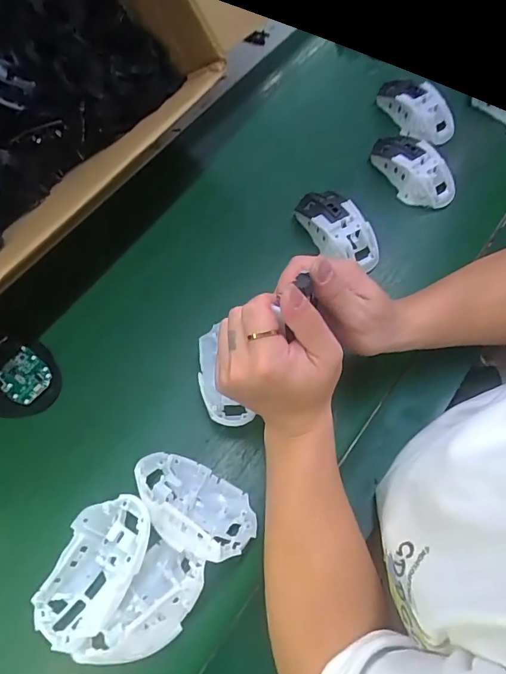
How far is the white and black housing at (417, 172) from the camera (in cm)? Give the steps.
Opposite edges: (386, 137), (442, 208)
Real size ≈ 10.9 cm
Apparent size = √((442 - 386)² + (208 - 137)²) = 90 px
Focal length ≈ 460 px
Distance from the camera = focal length · real size / apparent size = 460 · 10.9 / 90 = 55.7 cm
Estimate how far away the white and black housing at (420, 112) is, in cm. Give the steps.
Opposite edges: (390, 81), (446, 143)
Real size ≈ 10.8 cm
Apparent size = √((446 - 390)² + (143 - 81)²) = 84 px
Distance from the camera = focal length · real size / apparent size = 460 · 10.8 / 84 = 59.1 cm
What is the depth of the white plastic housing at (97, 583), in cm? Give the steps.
Opposite edges: (135, 496), (52, 650)
Real size ≈ 14.9 cm
Apparent size = √((135 - 52)² + (650 - 496)²) = 175 px
Distance from the camera = focal length · real size / apparent size = 460 · 14.9 / 175 = 39.2 cm
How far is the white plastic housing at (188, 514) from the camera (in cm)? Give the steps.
Opposite edges: (138, 462), (254, 538)
Real size ≈ 12.1 cm
Apparent size = √((254 - 138)² + (538 - 462)²) = 139 px
Distance from the camera = focal length · real size / apparent size = 460 · 12.1 / 139 = 40.0 cm
